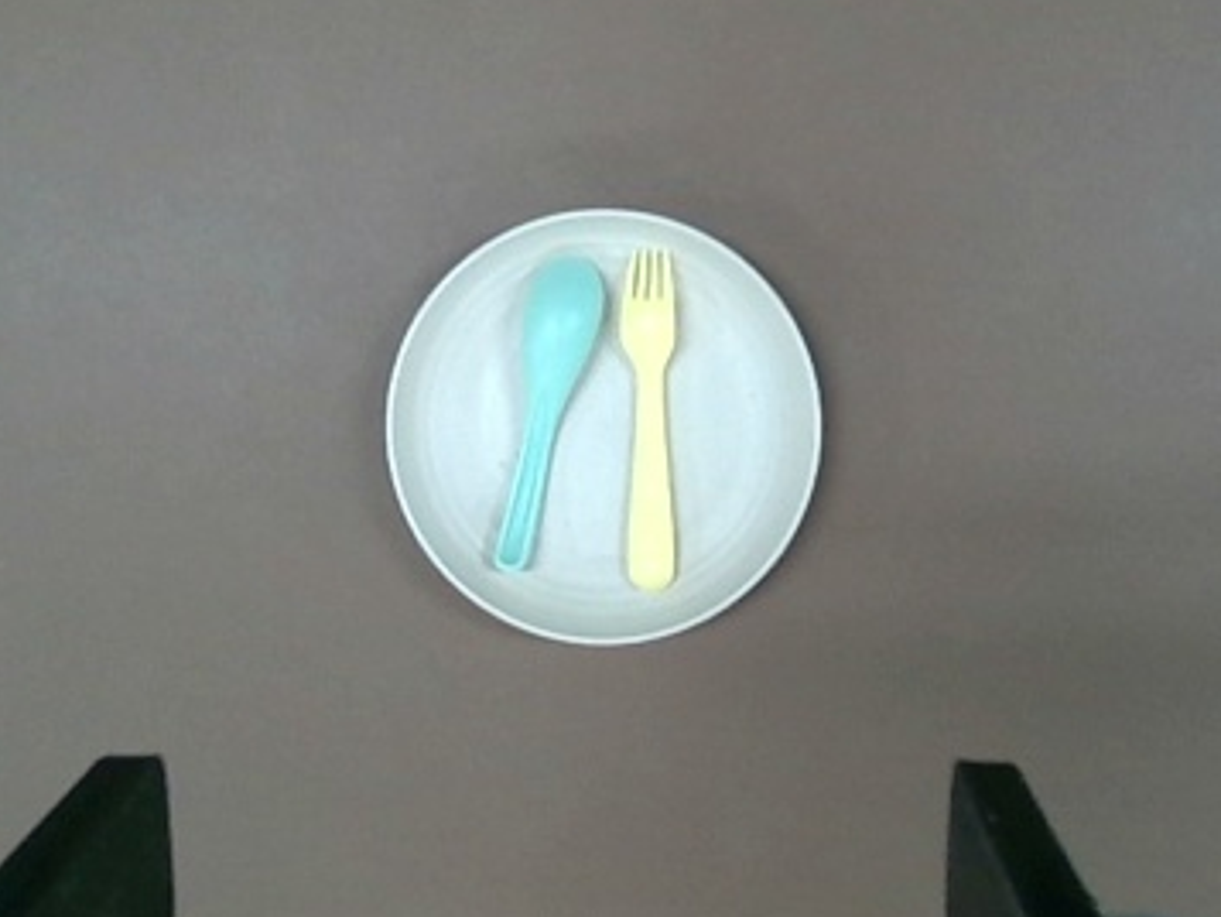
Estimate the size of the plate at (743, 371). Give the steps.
Real size ~ 20.1 cm
Edges: (603, 210), (603, 644)
Size in pixels = 644 - 210 = 434 px
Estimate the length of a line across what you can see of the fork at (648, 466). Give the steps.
Real size ~ 15.7 cm
Edges: (648, 251), (648, 590)
Size in pixels = 590 - 251 = 339 px
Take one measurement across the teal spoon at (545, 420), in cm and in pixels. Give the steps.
Real size ~ 14.6 cm
Edges: (521, 569), (573, 258)
Size in pixels = sqrt((573 - 521)**2 + (569 - 258)**2) = 315 px
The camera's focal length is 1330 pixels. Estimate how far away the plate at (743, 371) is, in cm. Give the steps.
Depth = focal length * real size / size in pixels = 1330 * 20.1 / 434 = 61.6 cm
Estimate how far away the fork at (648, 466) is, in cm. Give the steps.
Depth = focal length * real size / size in pixels = 1330 * 15.7 / 339 = 61.6 cm
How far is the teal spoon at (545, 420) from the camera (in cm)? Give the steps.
Depth = focal length * real size / size in pixels = 1330 * 14.6 / 315 = 61.6 cm
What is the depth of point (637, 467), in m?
0.618
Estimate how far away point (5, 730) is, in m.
0.626
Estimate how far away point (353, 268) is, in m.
0.625
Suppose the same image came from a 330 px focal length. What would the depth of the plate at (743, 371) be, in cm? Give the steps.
Depth = focal length * real size / size in pixels = 330 * 20.1 / 434 = 15.3 cm
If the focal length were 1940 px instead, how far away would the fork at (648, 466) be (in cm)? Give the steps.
Depth = focal length * real size / size in pixels = 1940 * 15.7 / 339 = 89.8 cm
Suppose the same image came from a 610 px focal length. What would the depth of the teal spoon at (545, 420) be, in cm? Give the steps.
Depth = focal length * real size / size in pixels = 610 * 14.6 / 315 = 28.3 cm
